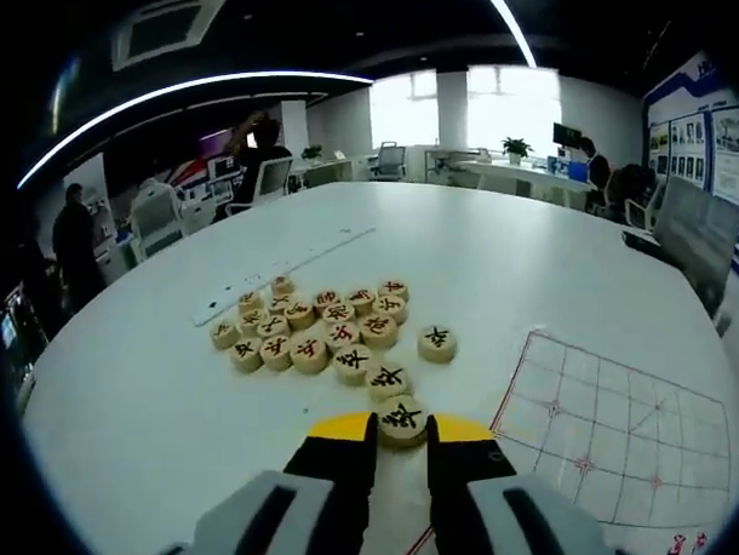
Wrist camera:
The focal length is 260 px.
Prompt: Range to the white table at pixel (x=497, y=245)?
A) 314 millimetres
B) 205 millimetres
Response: A) 314 millimetres

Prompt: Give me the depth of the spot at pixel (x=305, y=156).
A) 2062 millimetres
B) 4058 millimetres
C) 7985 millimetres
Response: B) 4058 millimetres

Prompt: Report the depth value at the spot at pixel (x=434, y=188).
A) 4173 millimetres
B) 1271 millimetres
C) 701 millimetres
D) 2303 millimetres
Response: C) 701 millimetres

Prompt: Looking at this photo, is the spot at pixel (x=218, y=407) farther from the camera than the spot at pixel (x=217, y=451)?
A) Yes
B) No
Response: A) Yes

